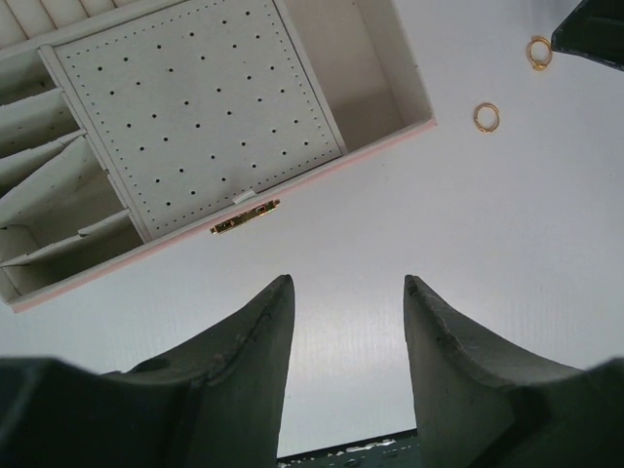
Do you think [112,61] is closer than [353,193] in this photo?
Yes

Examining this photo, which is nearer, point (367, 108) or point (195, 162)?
point (195, 162)

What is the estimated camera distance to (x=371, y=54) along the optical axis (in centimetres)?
24.6

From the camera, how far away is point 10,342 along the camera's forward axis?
0.282 metres

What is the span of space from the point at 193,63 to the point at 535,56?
25.4 cm

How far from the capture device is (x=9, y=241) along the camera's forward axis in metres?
0.214

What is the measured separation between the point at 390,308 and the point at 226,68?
0.200 meters

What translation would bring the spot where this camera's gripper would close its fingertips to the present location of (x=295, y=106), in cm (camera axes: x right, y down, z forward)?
(-2.1, -8.2, 6.3)

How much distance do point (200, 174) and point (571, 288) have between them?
0.308 m

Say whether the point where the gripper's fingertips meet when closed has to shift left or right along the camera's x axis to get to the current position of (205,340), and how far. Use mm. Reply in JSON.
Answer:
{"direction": "left", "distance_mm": 35}

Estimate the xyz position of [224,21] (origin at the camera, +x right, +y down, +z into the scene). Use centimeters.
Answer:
(-4.1, -10.2, 20.5)

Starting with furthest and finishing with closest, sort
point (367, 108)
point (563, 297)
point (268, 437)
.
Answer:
1. point (563, 297)
2. point (367, 108)
3. point (268, 437)

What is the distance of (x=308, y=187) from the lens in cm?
29.4

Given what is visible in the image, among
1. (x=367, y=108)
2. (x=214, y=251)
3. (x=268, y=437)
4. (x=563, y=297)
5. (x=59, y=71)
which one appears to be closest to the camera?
(x=268, y=437)

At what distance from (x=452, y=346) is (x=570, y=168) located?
30.9cm

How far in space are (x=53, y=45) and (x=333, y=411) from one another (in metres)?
0.283

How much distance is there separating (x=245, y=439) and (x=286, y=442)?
264mm

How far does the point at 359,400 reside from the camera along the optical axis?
318 millimetres

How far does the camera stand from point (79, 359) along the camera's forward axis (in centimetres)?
28.9

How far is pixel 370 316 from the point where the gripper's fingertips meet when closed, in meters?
0.171

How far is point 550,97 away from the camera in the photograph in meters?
0.309

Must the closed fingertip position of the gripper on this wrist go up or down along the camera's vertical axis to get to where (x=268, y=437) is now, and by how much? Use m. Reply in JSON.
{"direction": "down", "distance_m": 0.030}

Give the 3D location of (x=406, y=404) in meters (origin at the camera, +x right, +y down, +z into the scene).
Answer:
(0.075, 0.135, 0.324)

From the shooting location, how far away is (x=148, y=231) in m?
0.207

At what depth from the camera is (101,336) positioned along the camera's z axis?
289 mm

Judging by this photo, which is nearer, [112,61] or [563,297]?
[112,61]

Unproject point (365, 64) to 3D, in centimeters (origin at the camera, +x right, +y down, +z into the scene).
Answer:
(3.2, -10.0, 24.7)
